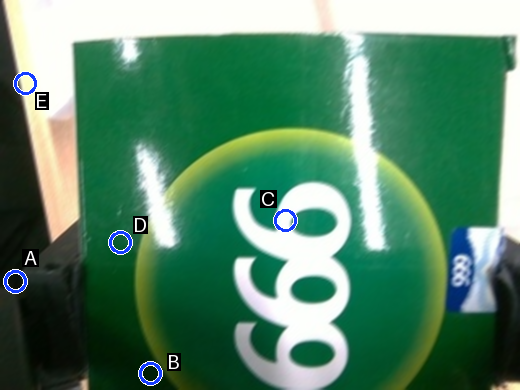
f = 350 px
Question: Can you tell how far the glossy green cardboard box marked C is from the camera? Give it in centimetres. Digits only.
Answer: 6.4

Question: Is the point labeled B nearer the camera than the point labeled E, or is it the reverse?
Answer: point labeled B

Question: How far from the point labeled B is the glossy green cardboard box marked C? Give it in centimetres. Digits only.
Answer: 4.0

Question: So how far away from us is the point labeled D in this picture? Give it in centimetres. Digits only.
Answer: 6.4

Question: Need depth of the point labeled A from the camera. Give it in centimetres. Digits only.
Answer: 30.5

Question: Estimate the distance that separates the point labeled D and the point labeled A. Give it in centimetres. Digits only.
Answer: 31.8

